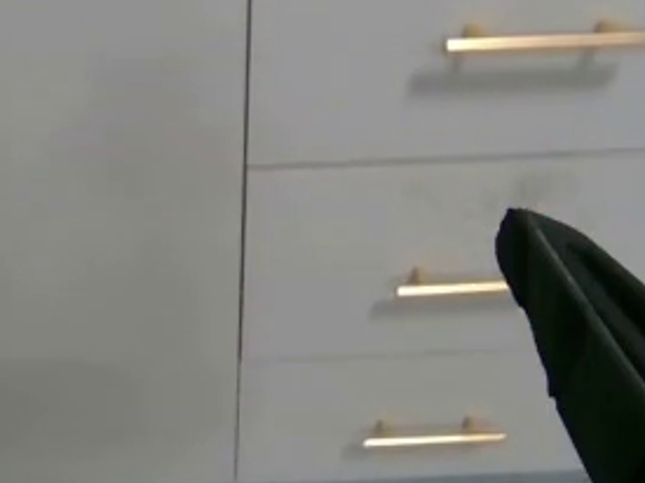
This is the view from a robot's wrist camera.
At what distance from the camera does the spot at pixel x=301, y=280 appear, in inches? 26.3 inches
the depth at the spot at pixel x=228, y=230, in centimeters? 61.9 centimeters
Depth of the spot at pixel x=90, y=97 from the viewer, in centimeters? 52.1 centimeters
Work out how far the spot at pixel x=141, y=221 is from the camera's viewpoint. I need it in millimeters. 598 millimeters
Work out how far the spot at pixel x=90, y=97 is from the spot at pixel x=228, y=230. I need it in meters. 0.160 meters
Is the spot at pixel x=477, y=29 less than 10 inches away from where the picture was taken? no
